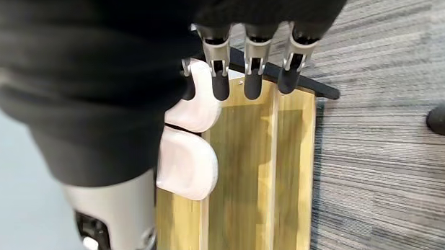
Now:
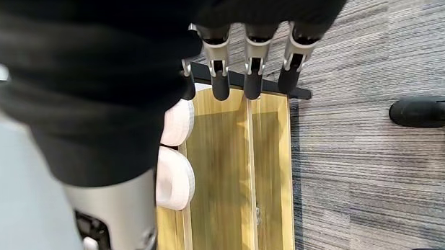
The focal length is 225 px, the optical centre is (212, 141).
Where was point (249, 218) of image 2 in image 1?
[265, 219]
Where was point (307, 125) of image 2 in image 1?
[332, 127]
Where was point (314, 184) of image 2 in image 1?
[334, 190]
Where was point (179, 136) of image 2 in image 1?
[205, 122]
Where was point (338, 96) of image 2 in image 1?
[370, 98]
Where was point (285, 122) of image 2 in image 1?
[309, 122]
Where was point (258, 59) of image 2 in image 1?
on the gripper
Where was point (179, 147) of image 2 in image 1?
[202, 134]
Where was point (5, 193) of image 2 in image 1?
[20, 168]
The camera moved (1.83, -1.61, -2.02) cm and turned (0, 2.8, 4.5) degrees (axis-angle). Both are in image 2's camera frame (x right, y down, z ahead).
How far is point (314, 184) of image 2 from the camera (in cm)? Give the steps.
In image 1: (334, 190)
Lens distortion: small
Without the rotation = (334, 190) rotated by (0, -2.8, -4.5) degrees = (323, 180)
Shift in x = 323 − 314 = 9 px, too small to triangulate
Depth ≈ 64.5 cm
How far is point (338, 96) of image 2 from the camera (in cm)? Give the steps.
In image 1: (370, 98)
Lens distortion: small
Without the rotation = (370, 98) rotated by (0, -2.8, -4.5) degrees = (350, 88)
Shift in x = 350 − 338 = 12 px
Pixels from centre = 350 − 212 = 138 px
Depth = (focal length × move right − pixels from centre × move ahead) / shift = (225 × 1.83 − 138 × (-2.02)) / 12 = (411.75 − (-278.76)) / 12 = 690.51 / 12 = 57.5 cm
